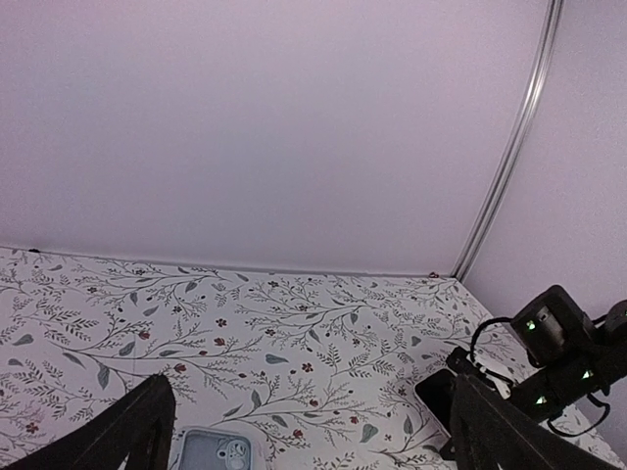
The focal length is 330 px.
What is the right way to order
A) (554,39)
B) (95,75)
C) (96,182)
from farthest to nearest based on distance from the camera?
(554,39), (96,182), (95,75)

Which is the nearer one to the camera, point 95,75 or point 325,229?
point 95,75

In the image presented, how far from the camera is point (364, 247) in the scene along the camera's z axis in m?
0.71

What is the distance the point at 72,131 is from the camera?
42.2cm

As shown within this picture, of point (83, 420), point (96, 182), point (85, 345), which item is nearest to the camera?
point (83, 420)

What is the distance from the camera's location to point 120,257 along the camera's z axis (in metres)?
0.53

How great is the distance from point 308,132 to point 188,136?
201mm

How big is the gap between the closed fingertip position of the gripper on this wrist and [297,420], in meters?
0.31

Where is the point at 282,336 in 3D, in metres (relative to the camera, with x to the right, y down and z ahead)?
(-0.042, 0.158, 0.480)

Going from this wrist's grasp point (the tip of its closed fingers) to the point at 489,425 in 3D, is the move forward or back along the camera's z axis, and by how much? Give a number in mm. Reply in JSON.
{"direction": "back", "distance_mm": 26}

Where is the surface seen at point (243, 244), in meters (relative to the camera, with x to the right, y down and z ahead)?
(-0.126, 0.026, 0.618)

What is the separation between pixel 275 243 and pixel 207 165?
0.661ft

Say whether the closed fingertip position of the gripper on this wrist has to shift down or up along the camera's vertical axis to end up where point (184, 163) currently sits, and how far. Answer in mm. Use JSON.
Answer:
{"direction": "up", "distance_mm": 162}

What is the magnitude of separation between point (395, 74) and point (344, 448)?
1.940 ft

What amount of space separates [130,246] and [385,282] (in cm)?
51.9

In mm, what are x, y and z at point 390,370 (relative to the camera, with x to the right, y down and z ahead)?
(120, 212, 465)

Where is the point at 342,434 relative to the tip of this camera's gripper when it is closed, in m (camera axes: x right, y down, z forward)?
(0.037, 0.193, 0.254)

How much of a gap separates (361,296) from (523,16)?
2.446 ft

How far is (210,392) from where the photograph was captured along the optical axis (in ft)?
1.16

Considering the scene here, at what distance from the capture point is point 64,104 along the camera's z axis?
39.8cm

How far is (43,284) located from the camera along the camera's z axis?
1.322 feet

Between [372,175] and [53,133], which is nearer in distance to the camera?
[53,133]

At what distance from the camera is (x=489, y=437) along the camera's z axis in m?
0.07

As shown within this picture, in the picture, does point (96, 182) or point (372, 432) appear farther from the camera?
point (96, 182)

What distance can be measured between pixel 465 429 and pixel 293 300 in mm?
497

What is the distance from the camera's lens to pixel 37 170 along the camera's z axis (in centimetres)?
42.4

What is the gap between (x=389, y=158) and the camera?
629 millimetres
